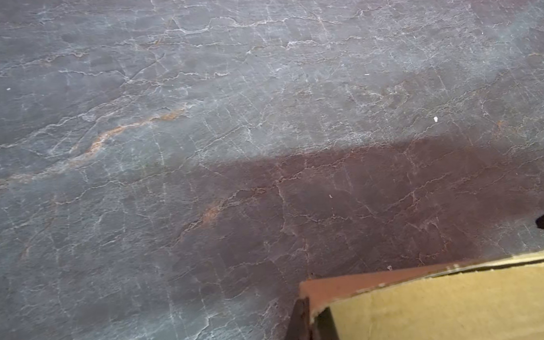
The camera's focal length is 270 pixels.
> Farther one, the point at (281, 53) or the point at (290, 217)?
The point at (281, 53)
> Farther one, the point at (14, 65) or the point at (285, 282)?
The point at (14, 65)
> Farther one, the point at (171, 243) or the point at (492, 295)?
The point at (171, 243)
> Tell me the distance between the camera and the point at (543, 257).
11.2 cm
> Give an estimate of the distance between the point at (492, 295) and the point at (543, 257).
4.1 cm
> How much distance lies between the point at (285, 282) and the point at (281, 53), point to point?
23.4 cm
